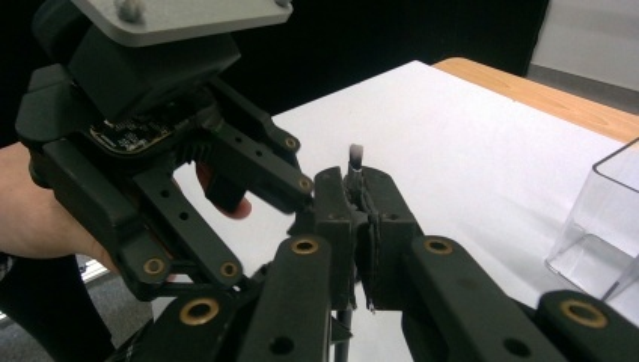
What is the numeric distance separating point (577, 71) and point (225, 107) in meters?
1.889

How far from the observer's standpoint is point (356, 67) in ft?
4.323

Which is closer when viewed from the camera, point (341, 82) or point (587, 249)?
point (587, 249)

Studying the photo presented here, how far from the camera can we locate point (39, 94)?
11.2 cm

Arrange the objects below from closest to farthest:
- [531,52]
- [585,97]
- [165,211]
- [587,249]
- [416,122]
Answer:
[165,211] → [587,249] → [416,122] → [531,52] → [585,97]

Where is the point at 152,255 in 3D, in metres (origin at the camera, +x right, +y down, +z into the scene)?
(-0.053, 0.024, 0.105)

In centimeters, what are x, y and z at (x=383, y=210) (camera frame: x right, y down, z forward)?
(1.6, 0.7, 8.1)

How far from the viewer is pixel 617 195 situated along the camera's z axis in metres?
0.191

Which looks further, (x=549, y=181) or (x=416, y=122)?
(x=416, y=122)

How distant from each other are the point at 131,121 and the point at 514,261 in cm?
29.0

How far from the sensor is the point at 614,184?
0.624 feet

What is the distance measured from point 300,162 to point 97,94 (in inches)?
12.22

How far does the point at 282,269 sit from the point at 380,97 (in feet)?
1.566

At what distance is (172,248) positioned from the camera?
115 mm

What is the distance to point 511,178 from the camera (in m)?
0.340

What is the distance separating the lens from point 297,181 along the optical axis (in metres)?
0.147

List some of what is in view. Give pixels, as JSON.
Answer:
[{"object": "thin dark pen", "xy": [354, 160]}]

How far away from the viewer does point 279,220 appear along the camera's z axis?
1.134 ft
